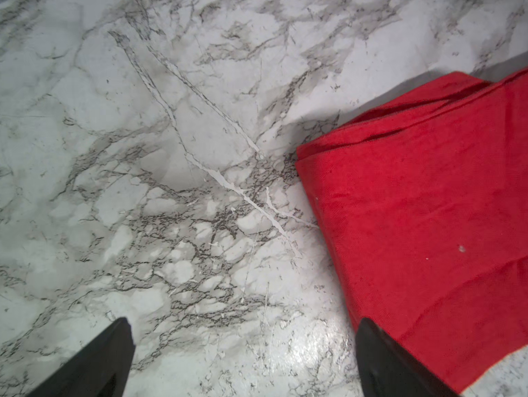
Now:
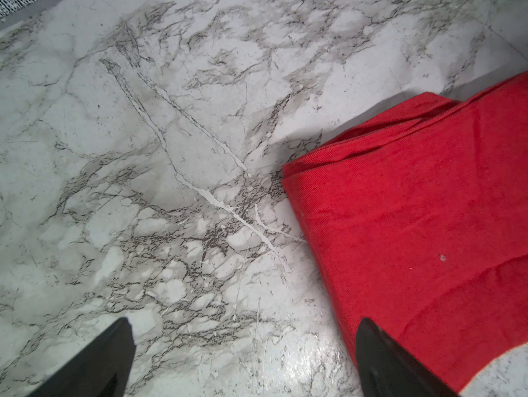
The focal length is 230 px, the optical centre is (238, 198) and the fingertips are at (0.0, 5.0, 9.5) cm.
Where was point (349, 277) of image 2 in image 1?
[362, 265]
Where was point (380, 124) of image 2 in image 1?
[402, 106]
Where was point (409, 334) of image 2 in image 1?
[421, 325]
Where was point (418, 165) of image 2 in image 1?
[442, 150]
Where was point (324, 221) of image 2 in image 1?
[340, 206]
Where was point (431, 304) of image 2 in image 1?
[446, 296]
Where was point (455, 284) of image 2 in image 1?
[474, 276]
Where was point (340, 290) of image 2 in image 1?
[353, 277]
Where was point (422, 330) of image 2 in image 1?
[435, 321]
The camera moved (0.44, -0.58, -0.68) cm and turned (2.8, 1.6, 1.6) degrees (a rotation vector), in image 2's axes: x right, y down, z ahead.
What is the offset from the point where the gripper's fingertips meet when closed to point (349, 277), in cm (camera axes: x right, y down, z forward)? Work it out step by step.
In image 1: (362, 265)
Lens distortion: small, but non-square pixels can throw off triangulation
Estimated depth ≈ 20.6 cm
Right of the camera ≈ 9.9 cm
Down from the camera ≈ 6.6 cm
From the fingertips = (right, down, depth) − fingertips = (9.9, 6.6, 20.6) − (0.0, 5.0, 9.5) = (9.9, 1.6, 11.1) cm
Is that point where the fingertips would close? no
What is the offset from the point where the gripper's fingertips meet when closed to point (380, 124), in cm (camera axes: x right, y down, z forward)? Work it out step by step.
In image 1: (402, 106)
Lens distortion: small
Without the rotation = (402, 106) rotated by (-2.8, -1.6, -1.6) degrees = (387, 116)
Shift in y = 116 − 124 = -8 px, too small to triangulate
Estimated depth ≈ 24.6 cm
Right of the camera ≈ 15.2 cm
Down from the camera ≈ -7.4 cm
From the fingertips = (right, down, depth) − fingertips = (15.2, -7.4, 24.6) − (0.0, 5.0, 9.5) = (15.2, -12.4, 15.1) cm
Is that point where the fingertips would close? no
